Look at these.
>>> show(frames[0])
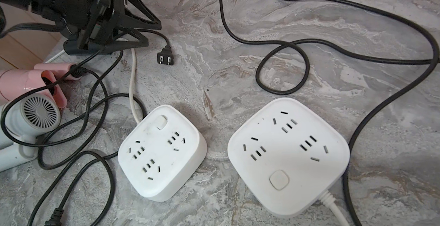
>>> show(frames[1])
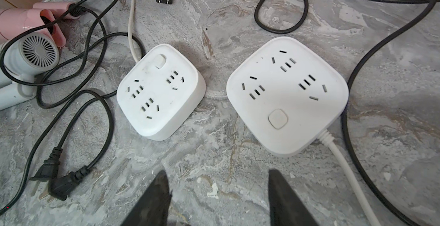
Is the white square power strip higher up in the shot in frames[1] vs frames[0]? yes
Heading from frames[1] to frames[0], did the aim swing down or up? up
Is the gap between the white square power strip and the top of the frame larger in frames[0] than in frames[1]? yes
